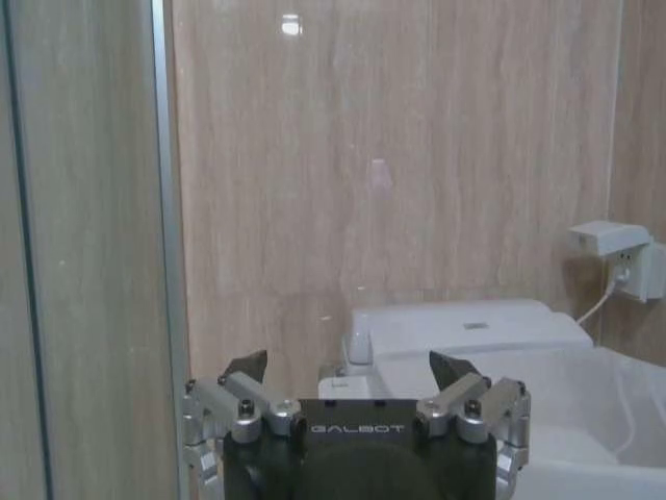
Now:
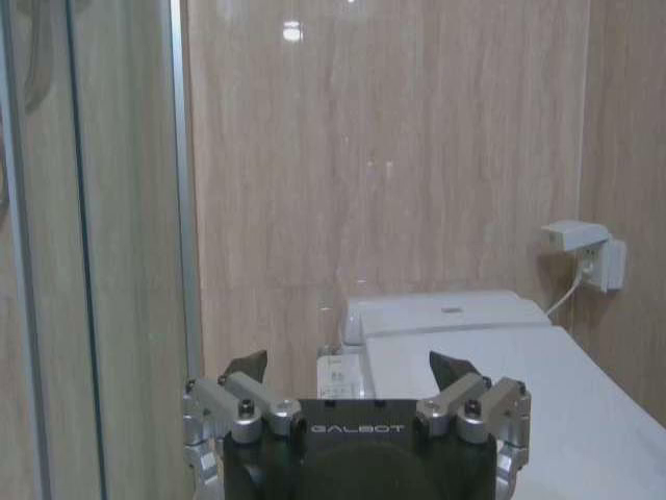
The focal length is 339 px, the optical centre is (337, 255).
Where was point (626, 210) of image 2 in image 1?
out of view
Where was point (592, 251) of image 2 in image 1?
[628, 256]
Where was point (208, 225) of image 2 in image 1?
[196, 225]
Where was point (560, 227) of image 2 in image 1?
[592, 229]
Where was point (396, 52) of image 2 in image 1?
[407, 32]
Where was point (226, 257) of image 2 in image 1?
[215, 262]
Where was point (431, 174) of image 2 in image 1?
[445, 169]
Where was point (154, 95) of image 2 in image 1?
[132, 77]
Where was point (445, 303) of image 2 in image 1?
[467, 317]
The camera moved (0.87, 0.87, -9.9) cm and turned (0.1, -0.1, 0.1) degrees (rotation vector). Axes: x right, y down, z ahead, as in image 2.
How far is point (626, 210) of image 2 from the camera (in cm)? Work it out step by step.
Match in image 1: out of view, so can't triangulate
Depth by eye ≈ 82.6 cm
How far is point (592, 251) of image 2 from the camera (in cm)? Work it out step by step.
Match in image 1: (628, 256)
Lens distortion: small
Corrected for the turn = (628, 256) rotated by (-0.1, 0.1, -0.1) degrees = (629, 256)
Shift in x = 629 − 592 = 37 px
Pixels from centre = 629 − 337 = 292 px
Depth = (focal length × move right − pixels from centre × move ahead) / shift = (339 × 0.87 − 292 × (-9.9)) / 37 = (294.93 − (-2890.8)) / 37 = 3185.73 / 37 = 86.1 cm
